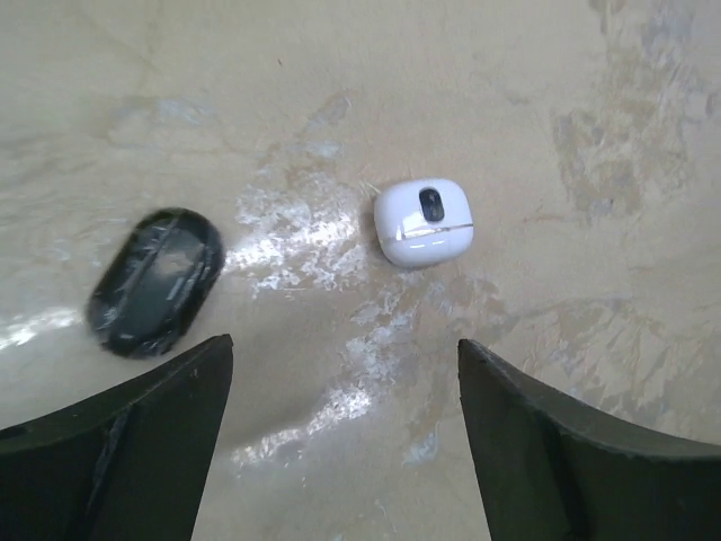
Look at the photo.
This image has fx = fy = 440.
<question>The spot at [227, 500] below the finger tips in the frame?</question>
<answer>yes</answer>
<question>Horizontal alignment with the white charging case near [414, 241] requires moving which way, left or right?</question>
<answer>right</answer>
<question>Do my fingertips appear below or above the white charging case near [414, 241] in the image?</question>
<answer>below</answer>
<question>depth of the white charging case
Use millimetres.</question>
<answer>221mm</answer>
